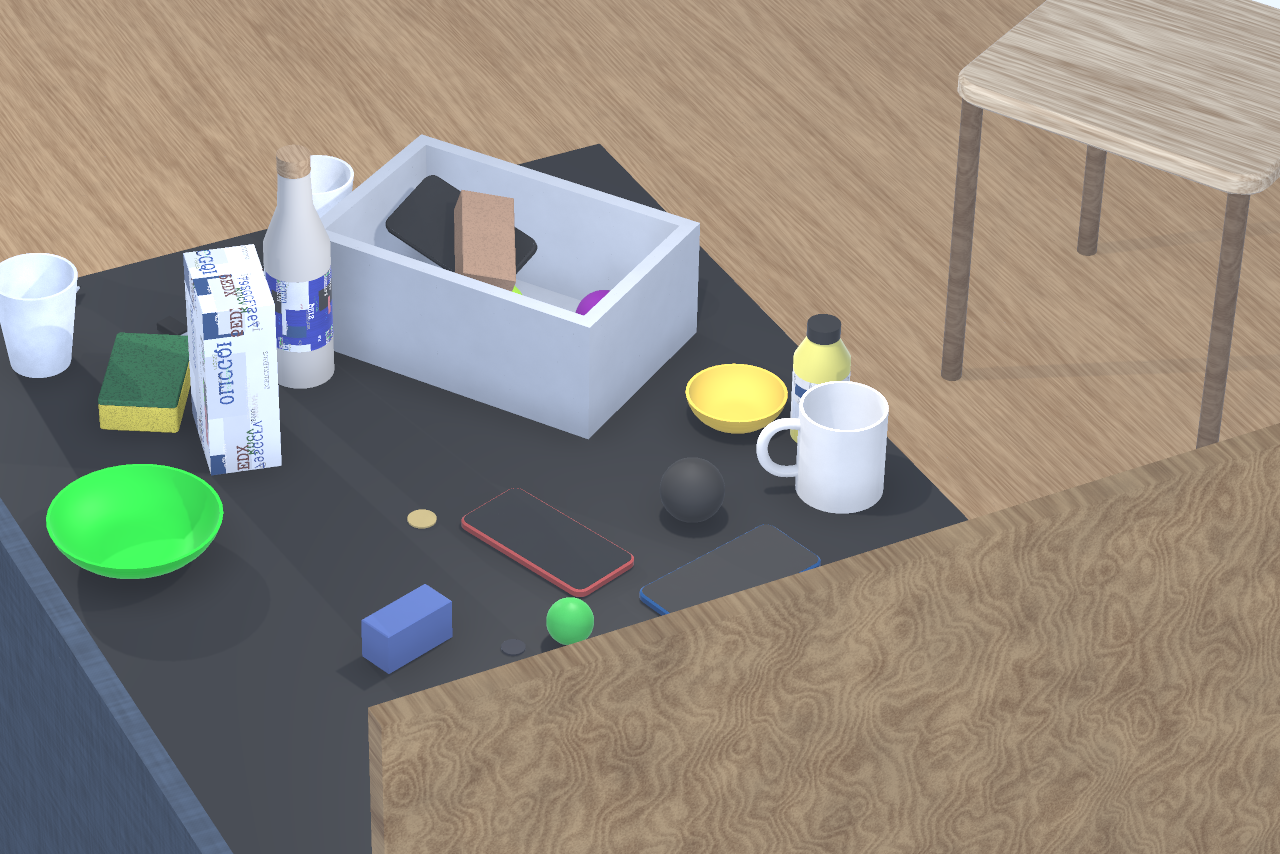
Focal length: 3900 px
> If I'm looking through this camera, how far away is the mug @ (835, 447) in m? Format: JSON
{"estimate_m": 3.36}
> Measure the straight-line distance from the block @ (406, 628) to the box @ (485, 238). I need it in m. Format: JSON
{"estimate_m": 0.47}
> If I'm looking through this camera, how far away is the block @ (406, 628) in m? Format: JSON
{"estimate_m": 3.19}
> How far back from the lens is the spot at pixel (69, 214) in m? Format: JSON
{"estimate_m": 5.53}
